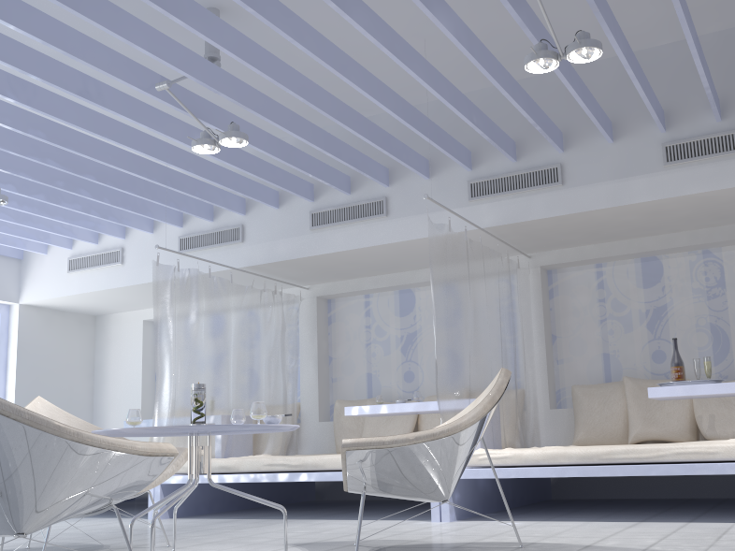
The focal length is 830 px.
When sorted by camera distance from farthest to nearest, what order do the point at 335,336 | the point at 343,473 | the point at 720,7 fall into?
the point at 335,336, the point at 720,7, the point at 343,473

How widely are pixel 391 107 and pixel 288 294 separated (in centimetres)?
299

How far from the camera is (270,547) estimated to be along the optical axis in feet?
12.4

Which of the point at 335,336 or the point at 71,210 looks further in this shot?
the point at 335,336

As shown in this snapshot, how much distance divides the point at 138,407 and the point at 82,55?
5160 millimetres

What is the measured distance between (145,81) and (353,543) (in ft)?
9.11

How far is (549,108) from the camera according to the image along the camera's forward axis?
19.6ft

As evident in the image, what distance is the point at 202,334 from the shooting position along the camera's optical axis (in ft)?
21.4

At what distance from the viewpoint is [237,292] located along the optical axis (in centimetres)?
705

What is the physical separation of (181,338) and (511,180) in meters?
2.76

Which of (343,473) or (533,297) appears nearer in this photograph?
(343,473)

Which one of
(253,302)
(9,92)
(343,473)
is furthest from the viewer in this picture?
(253,302)

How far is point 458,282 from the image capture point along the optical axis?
218 inches

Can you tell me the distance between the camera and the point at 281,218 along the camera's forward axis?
699 cm

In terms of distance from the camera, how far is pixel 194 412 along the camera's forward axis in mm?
3415

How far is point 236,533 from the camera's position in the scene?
4545mm

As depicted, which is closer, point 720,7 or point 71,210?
point 720,7

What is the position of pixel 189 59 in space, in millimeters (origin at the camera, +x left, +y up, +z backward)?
(965, 1171, -4563)

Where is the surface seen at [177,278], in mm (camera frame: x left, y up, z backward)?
(1455, -23, -6392)

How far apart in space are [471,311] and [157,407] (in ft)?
7.89

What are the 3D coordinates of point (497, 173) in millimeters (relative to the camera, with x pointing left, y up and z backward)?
(-953, 748, -6092)

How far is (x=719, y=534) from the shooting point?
363 centimetres

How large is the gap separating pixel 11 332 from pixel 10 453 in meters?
6.56
